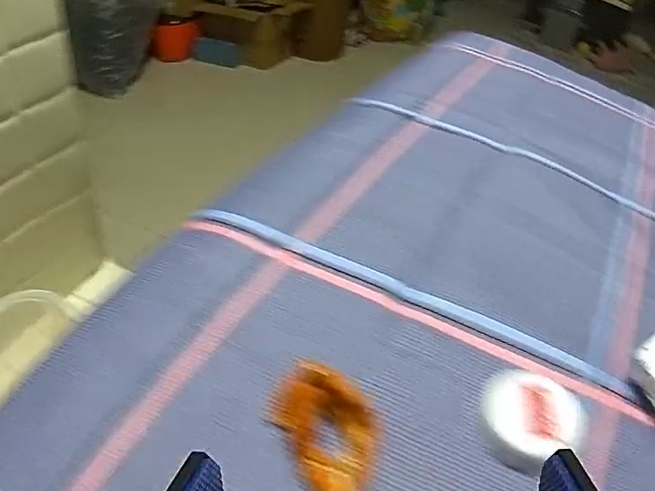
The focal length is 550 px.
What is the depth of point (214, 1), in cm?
189.4
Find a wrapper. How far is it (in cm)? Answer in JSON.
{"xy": [329, 436], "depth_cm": 19.8}
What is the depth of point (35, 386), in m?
0.191
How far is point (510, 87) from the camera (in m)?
0.425
